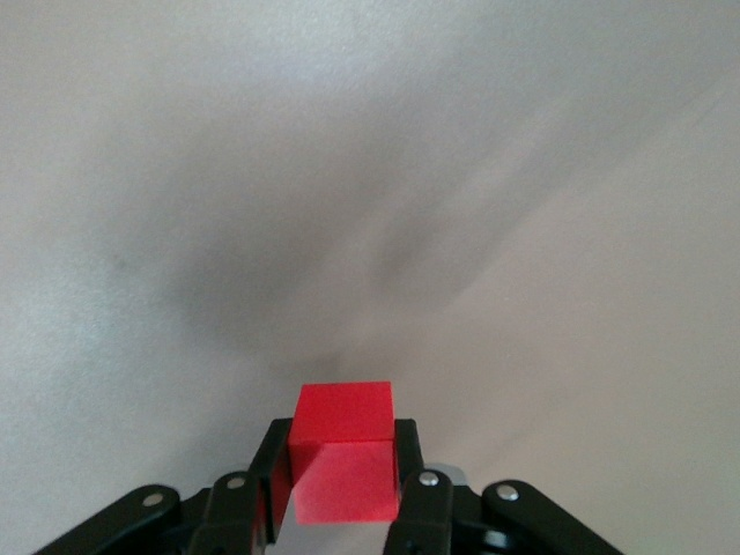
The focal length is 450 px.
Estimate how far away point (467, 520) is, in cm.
10.6
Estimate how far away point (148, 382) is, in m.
0.233
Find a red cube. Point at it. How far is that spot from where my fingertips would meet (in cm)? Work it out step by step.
Where the fingertips would meet: pixel (343, 442), depth ≈ 16.4 cm
Red cube: pixel (342, 430), depth ≈ 14.6 cm
Ahead = object depth − fingertip depth = 14.6 − 16.4 = -1.8 cm
Right of the fingertips ≈ 0.1 cm
Down from the fingertips ≈ -1.0 cm
Distance = √(ahead² + right² + down²) = √((-1.8)² + 0.1² + (-1.0)²) = 2.1 cm
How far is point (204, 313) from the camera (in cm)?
22.3
